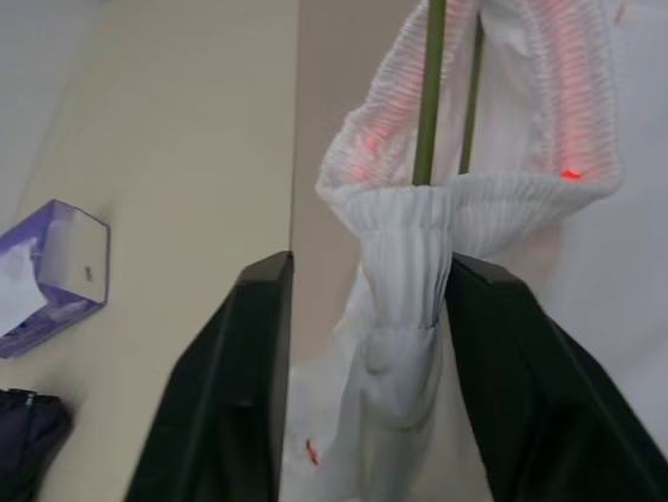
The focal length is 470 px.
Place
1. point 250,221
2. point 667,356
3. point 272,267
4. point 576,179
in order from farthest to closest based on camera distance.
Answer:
point 250,221
point 667,356
point 576,179
point 272,267

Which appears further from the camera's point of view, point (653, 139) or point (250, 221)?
point (250, 221)

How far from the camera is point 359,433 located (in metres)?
0.09

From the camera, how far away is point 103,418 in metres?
0.33

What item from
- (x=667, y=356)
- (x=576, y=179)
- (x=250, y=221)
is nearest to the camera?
(x=576, y=179)

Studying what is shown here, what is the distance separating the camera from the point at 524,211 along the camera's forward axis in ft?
0.36

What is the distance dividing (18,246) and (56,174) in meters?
0.20

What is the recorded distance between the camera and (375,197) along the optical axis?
0.289 ft

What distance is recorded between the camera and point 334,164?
0.400ft

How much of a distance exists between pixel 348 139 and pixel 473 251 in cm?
4.5

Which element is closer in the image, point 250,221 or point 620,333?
point 620,333

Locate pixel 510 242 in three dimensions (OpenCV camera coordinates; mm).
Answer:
(42, -2, 113)

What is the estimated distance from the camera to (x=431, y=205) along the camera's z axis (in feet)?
0.29

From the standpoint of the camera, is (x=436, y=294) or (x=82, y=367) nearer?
(x=436, y=294)

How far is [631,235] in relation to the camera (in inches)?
8.39

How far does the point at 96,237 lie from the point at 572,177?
391mm

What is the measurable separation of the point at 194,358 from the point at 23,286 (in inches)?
13.41

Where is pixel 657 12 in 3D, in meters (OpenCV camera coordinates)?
(0.179, -0.132, 0.261)

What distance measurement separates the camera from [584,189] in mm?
111

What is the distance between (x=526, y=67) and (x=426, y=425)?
9.6 centimetres

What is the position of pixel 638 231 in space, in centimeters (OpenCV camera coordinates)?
(13.6, -0.9, 21.3)

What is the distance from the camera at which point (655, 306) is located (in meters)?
0.20

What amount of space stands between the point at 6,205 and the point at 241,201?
0.33 metres
